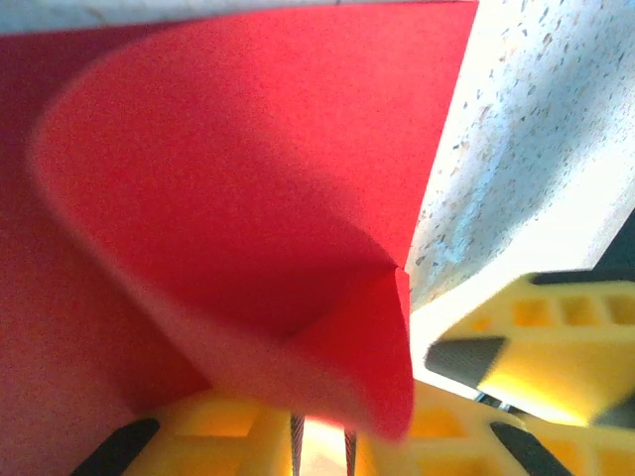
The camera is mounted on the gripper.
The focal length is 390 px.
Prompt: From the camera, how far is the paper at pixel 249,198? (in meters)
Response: 0.055 meters

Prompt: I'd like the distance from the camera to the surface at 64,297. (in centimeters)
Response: 4.4 centimeters

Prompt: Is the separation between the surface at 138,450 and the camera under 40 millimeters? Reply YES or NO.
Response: NO

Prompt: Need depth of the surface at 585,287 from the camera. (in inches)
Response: 4.4 inches

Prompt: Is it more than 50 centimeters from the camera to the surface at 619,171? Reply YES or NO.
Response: NO

